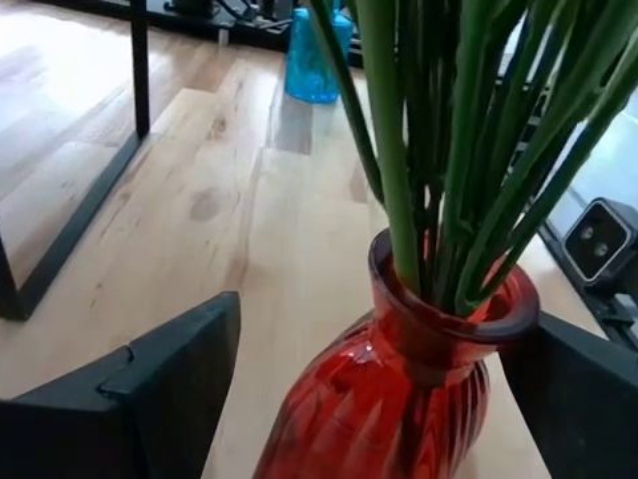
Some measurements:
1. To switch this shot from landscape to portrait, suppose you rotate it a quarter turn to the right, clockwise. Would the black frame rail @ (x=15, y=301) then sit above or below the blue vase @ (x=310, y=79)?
above
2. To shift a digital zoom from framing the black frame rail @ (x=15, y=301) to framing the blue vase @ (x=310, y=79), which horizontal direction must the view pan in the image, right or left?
right
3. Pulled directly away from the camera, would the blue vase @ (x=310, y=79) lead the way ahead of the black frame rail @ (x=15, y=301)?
yes
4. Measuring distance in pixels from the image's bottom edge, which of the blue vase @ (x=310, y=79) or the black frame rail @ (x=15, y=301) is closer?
the black frame rail
